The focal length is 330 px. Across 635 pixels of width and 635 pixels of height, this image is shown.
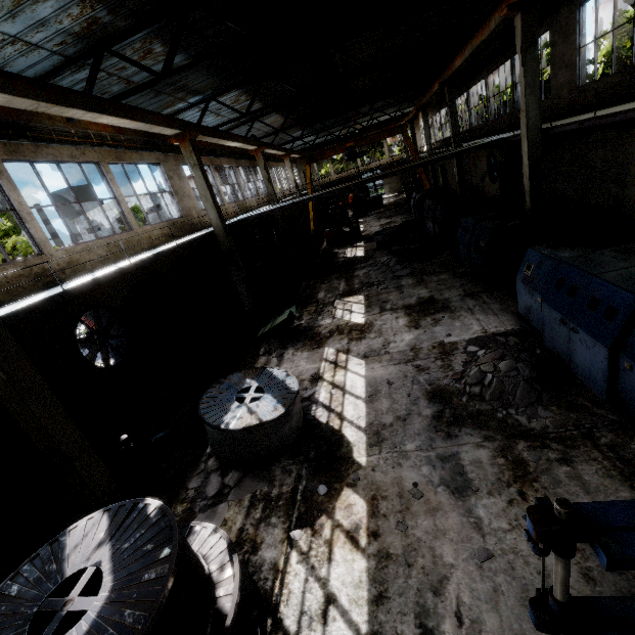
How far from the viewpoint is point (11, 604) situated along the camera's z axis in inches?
126

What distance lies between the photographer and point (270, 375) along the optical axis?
7423mm

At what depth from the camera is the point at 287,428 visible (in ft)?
21.1

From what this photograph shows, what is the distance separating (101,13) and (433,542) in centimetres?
1261

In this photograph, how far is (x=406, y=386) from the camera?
23.9 ft

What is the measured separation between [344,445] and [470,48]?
1772 cm

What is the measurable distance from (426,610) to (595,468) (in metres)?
2.98

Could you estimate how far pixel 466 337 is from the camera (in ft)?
27.3

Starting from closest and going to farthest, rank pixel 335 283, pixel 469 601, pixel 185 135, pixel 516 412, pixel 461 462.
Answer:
pixel 469 601 < pixel 461 462 < pixel 516 412 < pixel 185 135 < pixel 335 283

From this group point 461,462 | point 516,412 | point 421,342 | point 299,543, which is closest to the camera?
point 299,543

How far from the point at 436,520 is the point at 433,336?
5.12 meters

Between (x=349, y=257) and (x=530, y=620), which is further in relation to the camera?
(x=349, y=257)

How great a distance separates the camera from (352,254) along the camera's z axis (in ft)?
67.3

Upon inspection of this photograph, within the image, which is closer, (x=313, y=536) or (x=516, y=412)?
(x=313, y=536)

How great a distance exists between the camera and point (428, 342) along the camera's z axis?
28.4 ft

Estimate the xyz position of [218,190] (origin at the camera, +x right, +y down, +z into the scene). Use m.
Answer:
(-6.58, -8.42, 21.71)

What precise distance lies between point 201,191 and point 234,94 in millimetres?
6296

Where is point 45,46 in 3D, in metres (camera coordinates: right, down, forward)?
(-6.83, -6.81, 8.20)

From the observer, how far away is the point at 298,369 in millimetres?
9344

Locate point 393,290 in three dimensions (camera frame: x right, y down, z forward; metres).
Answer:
(2.96, -1.04, 12.76)

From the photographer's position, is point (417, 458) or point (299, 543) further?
point (417, 458)

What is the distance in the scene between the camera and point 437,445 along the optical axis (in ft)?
18.4

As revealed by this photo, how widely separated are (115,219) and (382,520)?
217 feet
